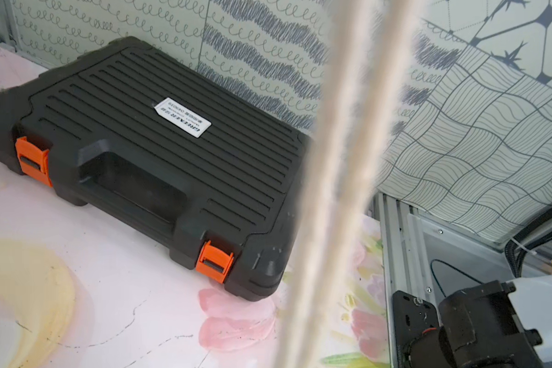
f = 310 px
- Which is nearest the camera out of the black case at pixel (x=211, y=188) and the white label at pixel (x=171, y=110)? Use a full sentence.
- Of the two, the black case at pixel (x=211, y=188) and the white label at pixel (x=171, y=110), the one nearest the camera is the black case.
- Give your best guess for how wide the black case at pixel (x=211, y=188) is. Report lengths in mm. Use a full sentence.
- The estimated width of the black case at pixel (x=211, y=188) is 346 mm.
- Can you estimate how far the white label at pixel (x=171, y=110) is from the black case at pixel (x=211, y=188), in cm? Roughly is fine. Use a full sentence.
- Measured in 3D, the distance from the black case at pixel (x=211, y=188) to the white label at pixel (x=171, y=110) is 14 cm.
